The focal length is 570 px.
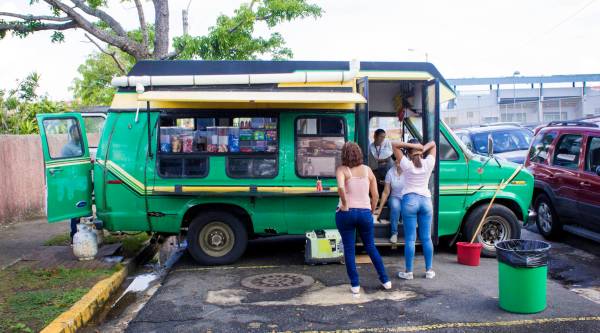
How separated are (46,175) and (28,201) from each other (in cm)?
534

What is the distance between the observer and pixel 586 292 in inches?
264

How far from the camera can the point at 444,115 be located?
106ft

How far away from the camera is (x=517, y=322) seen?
216 inches

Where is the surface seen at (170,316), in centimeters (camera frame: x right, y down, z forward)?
(-135, 157, 595)

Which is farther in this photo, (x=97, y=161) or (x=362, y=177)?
(x=97, y=161)

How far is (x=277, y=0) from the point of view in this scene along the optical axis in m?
13.1

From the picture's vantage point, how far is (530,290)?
5.65 metres

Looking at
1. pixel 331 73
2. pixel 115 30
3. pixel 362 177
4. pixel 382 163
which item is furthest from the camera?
pixel 115 30

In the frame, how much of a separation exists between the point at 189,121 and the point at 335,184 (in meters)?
2.23

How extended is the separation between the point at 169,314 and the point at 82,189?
292 cm

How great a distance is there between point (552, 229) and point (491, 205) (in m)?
1.99

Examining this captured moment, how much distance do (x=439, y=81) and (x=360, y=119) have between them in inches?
48.8

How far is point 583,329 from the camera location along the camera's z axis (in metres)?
5.28

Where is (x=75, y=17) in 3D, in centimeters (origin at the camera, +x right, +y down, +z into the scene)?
(-471, -313, 1193)

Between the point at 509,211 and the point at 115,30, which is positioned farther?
the point at 115,30

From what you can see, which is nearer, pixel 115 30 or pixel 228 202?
pixel 228 202

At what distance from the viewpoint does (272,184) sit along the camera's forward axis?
786 centimetres

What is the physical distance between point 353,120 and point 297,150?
895mm

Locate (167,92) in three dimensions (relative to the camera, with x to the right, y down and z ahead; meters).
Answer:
(-1.76, -0.98, 7.54)

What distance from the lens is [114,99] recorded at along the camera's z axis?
311 inches

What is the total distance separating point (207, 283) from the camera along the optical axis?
7176 millimetres

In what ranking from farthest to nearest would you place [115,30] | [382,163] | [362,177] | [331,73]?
1. [115,30]
2. [382,163]
3. [331,73]
4. [362,177]
